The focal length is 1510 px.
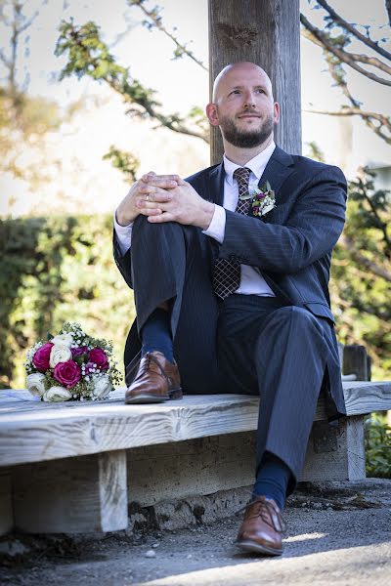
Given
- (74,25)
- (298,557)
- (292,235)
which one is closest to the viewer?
(298,557)

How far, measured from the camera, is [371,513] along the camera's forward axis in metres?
5.29

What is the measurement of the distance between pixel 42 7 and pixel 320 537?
11.8 metres

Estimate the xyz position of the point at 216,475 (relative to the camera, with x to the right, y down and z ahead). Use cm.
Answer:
(8, 66, 544)

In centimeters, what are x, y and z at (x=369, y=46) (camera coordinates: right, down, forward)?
(96, -136, 833)

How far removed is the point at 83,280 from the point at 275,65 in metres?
7.31

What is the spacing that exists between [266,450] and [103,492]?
0.52 meters

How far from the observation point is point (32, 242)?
45.7ft

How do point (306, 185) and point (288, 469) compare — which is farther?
point (306, 185)

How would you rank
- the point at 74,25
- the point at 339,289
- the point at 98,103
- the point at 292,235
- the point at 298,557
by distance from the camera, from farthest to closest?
1. the point at 98,103
2. the point at 339,289
3. the point at 74,25
4. the point at 292,235
5. the point at 298,557

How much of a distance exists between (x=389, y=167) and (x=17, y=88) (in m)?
5.00

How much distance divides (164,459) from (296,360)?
2.42ft

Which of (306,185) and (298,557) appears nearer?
(298,557)

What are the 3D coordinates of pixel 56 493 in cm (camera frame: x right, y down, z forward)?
(-39, 57, 427)

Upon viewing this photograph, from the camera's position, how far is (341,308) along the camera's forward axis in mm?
12007

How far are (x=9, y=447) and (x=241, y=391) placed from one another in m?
1.65

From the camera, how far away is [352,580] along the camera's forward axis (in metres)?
3.69

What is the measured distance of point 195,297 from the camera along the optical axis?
537 cm

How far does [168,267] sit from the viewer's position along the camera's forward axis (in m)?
4.90

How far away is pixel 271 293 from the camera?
17.9 ft

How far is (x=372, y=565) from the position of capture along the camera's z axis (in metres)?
3.95

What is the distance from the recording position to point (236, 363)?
522 centimetres

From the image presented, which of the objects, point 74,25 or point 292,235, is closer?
point 292,235
